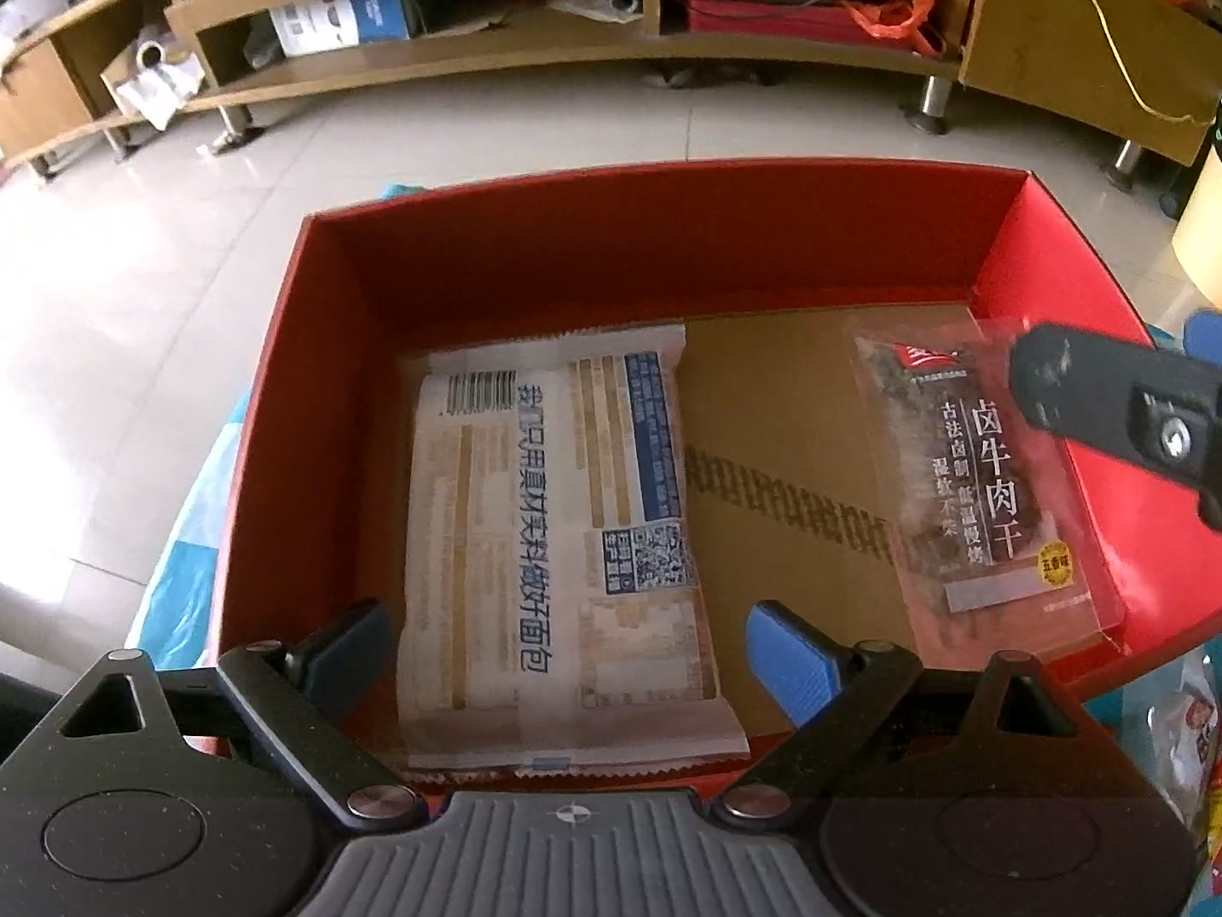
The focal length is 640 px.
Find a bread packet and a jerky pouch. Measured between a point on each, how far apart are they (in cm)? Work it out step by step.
Bread packet: at (558, 548), depth ≈ 17.9 cm
Jerky pouch: at (975, 488), depth ≈ 18.5 cm
Offset across the image ≈ 14.2 cm
Depth offset = 18.5 - 17.9 = 0.6 cm
Distance = √(offset across the image² + depth offset²) = √(14.2² + 0.6²) = 14.2 cm
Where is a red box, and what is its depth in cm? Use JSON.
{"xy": [276, 437], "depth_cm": 16.1}
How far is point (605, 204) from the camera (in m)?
0.202
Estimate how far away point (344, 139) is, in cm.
84.2
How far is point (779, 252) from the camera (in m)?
0.221
